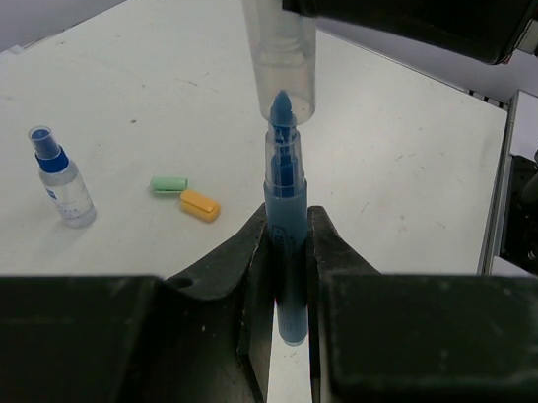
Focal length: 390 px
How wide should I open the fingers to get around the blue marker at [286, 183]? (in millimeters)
11
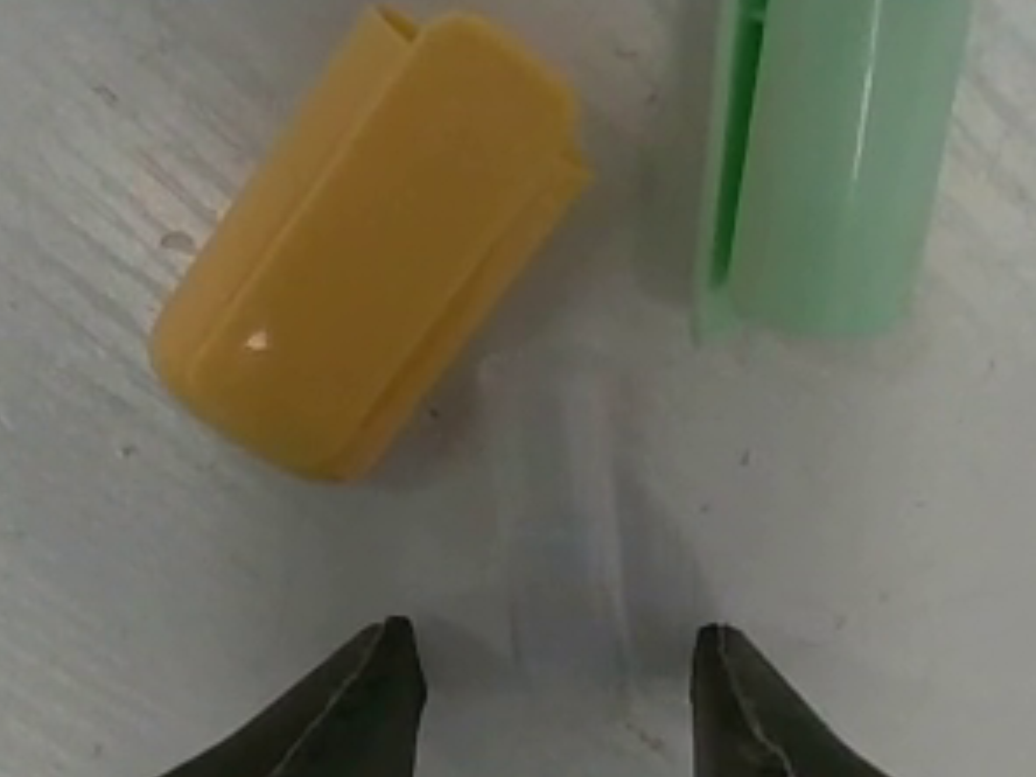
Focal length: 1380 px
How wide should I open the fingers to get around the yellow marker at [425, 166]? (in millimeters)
23
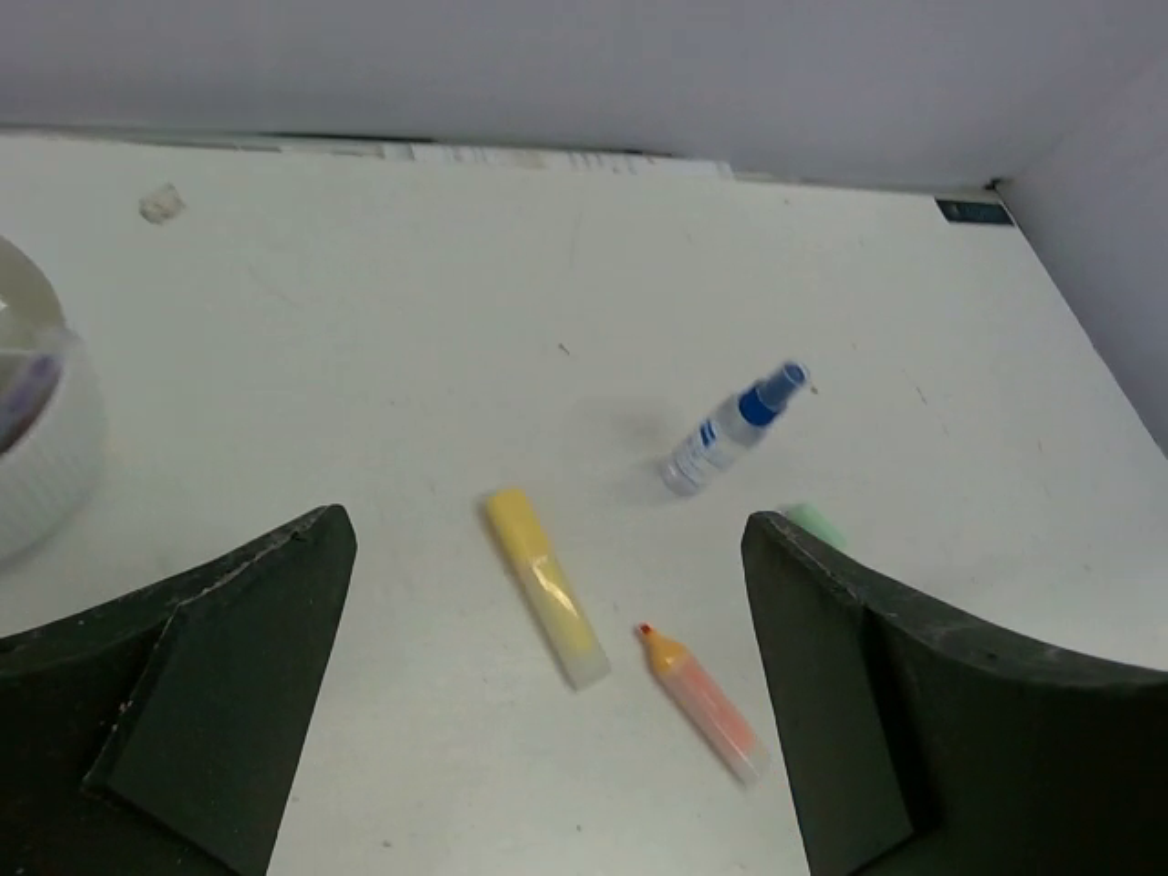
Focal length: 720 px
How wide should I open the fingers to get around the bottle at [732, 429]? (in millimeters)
29
